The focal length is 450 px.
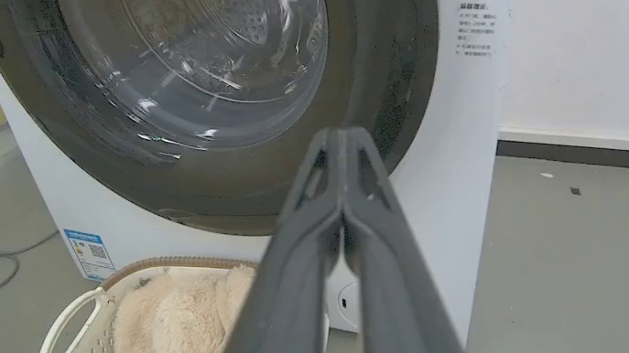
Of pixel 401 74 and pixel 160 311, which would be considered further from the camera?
pixel 160 311

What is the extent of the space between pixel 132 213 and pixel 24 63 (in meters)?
0.237

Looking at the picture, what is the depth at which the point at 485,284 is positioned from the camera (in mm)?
743

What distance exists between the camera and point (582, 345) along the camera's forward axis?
644 mm

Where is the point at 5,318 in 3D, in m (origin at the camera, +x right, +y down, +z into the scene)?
(-0.509, 0.233, 0.782)

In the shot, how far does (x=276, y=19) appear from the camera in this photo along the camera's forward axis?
445 mm

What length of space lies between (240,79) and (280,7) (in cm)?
10.0

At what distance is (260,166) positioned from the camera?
0.486 m

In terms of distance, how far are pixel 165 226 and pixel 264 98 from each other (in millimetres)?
250

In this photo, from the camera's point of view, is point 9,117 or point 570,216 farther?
point 570,216

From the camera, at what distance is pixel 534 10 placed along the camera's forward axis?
0.789 metres

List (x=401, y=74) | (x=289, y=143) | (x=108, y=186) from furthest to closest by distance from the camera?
(x=108, y=186), (x=289, y=143), (x=401, y=74)

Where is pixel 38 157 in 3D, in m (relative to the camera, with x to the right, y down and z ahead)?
(-0.376, -0.026, 0.626)

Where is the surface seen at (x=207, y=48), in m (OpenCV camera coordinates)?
(-0.121, -0.145, 0.498)

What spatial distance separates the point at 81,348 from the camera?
56.2cm

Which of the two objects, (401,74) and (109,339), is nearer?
(401,74)

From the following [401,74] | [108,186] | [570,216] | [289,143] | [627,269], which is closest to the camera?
[401,74]

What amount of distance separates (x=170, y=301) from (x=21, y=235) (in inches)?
22.60

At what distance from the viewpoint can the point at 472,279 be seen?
0.534m

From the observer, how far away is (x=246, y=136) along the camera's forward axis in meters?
0.512

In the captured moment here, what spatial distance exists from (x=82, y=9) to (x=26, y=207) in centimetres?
70.7

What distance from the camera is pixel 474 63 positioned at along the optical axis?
0.374m

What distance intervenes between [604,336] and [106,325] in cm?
68.0
